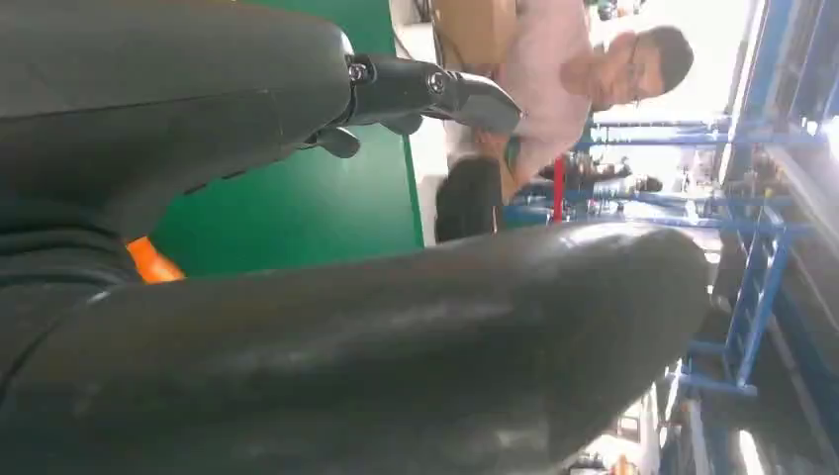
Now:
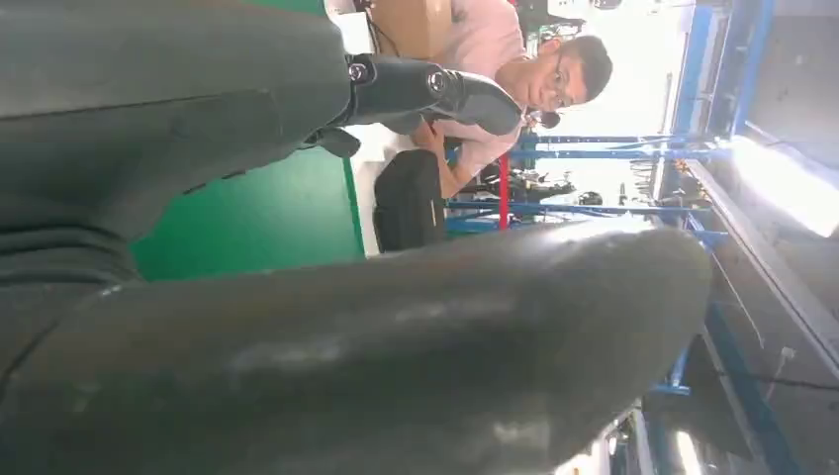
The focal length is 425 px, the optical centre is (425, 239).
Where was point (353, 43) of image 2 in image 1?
[418, 52]
